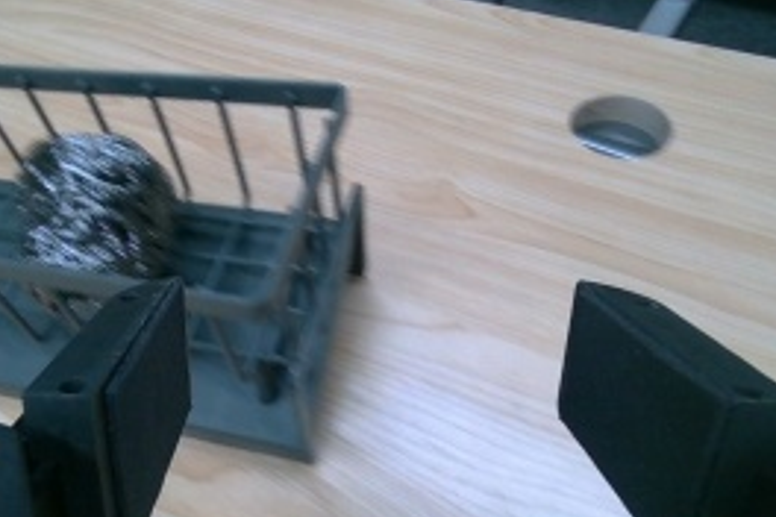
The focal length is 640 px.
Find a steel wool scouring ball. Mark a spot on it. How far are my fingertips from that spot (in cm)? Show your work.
Where the fingertips would meet: at (375, 339), depth ~ 11.2 cm
Steel wool scouring ball: at (98, 192), depth ~ 21.0 cm
Forward = object depth - fingertip depth = 21.0 - 11.2 = 9.8 cm
Right of the fingertips ~ -8.3 cm
Down from the fingertips ~ -4.3 cm
Distance = sqrt(forward**2 + right**2 + down**2) = sqrt(9.8**2 + (-8.3)**2 + (-4.3)**2) = 13.5 cm
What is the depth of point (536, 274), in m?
0.28
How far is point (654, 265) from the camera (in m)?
0.28
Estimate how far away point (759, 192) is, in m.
0.29
